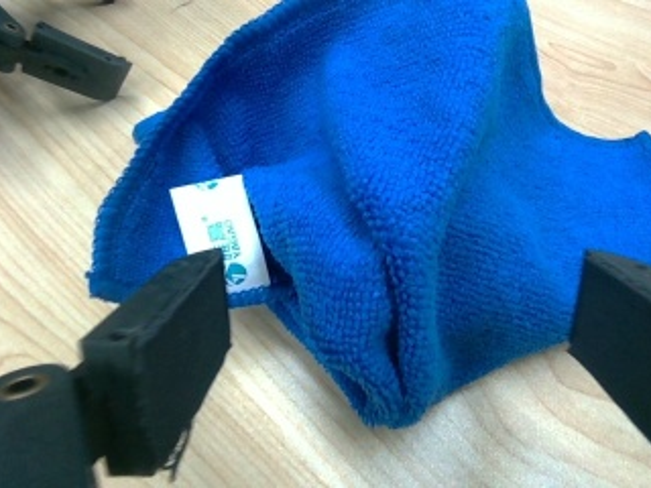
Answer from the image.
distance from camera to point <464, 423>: 13.4 centimetres
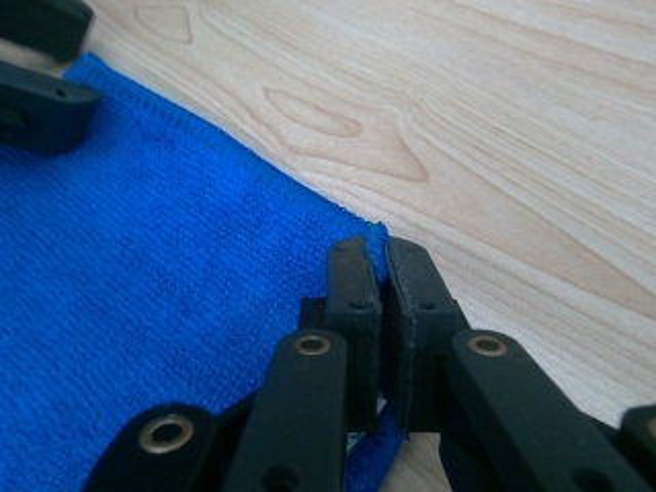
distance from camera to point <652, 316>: 10.5 centimetres
